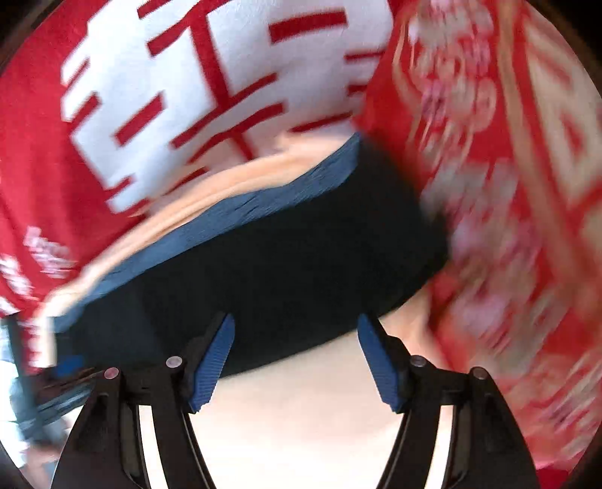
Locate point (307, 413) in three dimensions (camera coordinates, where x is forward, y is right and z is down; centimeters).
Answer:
(21.4, 1.2, 16.2)

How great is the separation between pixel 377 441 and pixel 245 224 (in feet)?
0.91

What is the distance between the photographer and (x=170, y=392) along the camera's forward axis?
0.196ft

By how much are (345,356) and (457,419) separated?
6.69 inches

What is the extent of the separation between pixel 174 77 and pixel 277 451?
0.38m

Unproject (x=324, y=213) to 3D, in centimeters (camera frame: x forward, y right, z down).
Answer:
(23.3, 2.8, -4.9)

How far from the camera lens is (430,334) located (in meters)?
0.19

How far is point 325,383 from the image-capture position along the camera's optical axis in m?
0.22

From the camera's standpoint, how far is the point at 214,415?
0.772 feet

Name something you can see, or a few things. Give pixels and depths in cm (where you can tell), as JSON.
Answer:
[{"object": "blurred red patterned cloth", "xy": [507, 206]}, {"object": "pants", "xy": [286, 263]}, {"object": "waistband", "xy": [233, 217], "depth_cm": 24.8}]

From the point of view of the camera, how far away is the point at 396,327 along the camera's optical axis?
7.92 inches

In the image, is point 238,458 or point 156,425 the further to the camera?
point 238,458

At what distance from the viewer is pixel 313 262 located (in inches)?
8.87

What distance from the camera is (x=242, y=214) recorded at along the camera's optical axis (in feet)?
0.81

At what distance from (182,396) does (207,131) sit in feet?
0.68

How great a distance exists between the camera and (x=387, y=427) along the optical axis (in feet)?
0.61

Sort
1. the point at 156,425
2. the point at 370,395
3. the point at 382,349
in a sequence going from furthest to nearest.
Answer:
1. the point at 370,395
2. the point at 382,349
3. the point at 156,425
